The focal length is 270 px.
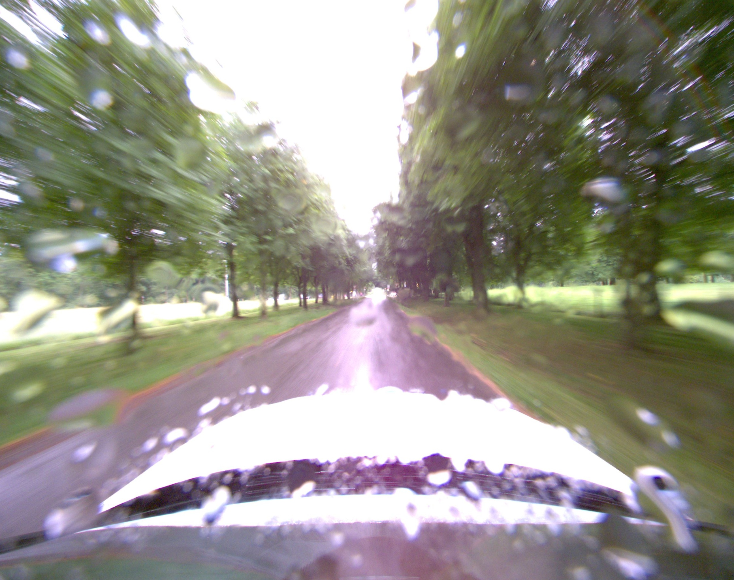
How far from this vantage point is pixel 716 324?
9.46 m

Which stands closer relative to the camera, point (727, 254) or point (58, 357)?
point (58, 357)

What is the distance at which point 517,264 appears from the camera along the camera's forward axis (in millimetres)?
20516

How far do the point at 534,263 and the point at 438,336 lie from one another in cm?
1777

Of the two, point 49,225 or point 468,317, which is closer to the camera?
point 49,225

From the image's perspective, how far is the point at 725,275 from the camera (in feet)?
156

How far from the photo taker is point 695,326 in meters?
9.65

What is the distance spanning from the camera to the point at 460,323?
14.2 meters

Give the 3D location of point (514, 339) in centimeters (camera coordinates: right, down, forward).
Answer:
(474, 168, 911)

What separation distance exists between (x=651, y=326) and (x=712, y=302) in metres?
11.2

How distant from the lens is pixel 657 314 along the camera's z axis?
10.7 m

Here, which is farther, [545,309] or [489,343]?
[545,309]

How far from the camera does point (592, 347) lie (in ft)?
23.4

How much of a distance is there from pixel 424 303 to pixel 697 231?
2176 cm

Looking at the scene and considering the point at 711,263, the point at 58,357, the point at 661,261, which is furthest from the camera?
the point at 661,261

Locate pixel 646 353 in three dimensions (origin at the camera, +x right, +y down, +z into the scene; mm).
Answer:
(6204, 1459, 6218)

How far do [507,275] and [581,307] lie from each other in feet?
37.0

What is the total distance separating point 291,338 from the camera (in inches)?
376

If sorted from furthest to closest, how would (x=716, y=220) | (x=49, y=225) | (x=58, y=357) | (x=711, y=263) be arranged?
(x=711, y=263), (x=716, y=220), (x=58, y=357), (x=49, y=225)

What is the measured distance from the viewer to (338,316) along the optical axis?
58.6ft

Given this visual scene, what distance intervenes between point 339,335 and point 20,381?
751cm

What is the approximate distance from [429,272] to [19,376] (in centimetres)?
5706

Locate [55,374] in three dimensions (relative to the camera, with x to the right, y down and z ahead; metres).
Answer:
(-7.31, 1.97, 6.34)
